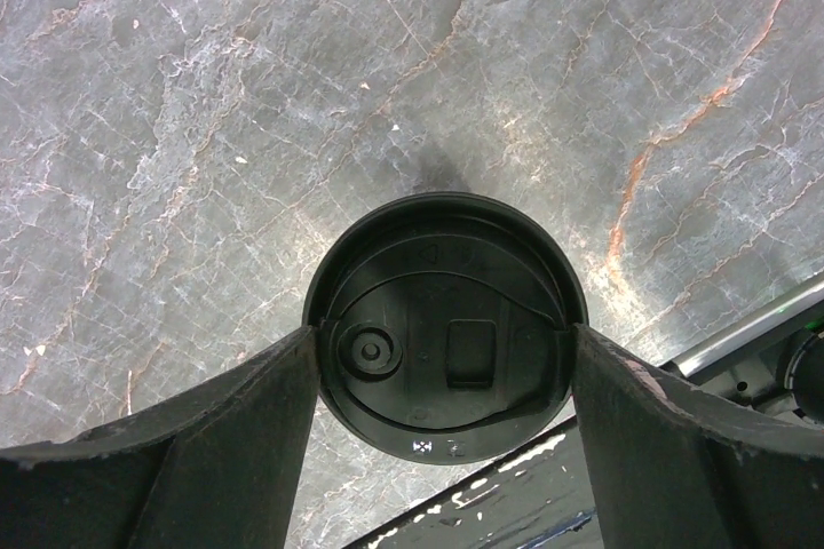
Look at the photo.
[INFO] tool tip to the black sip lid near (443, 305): 0.5 inches.
